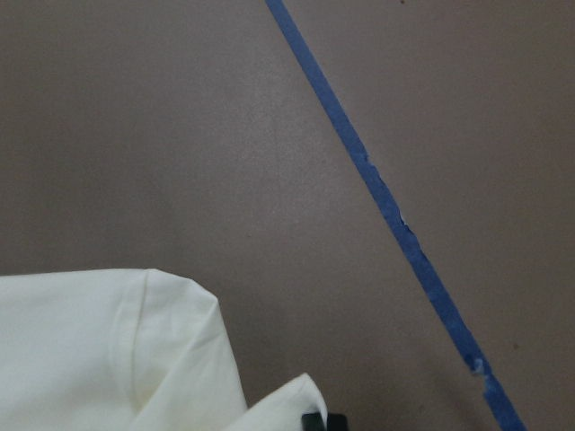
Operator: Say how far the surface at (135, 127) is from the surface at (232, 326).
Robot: 0.132 m.
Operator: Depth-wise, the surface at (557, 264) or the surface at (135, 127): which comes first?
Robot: The surface at (557, 264).
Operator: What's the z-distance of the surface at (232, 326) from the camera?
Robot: 0.210 m.
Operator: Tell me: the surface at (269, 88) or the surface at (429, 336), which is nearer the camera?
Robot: The surface at (429, 336).
